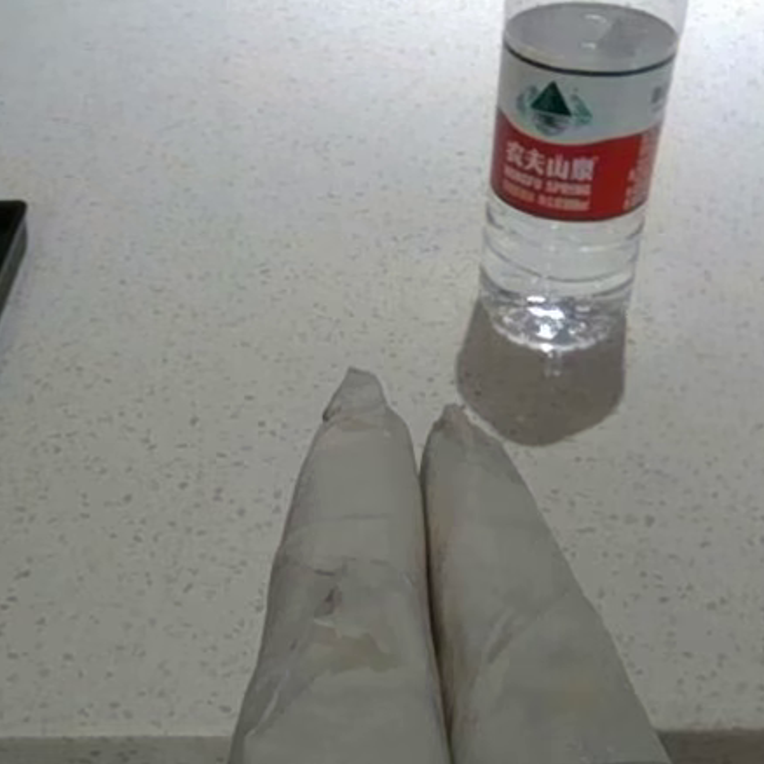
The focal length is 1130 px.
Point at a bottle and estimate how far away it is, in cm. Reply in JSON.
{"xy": [559, 302], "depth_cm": 44.1}
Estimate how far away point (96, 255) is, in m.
0.512
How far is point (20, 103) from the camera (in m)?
0.619
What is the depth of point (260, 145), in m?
0.583
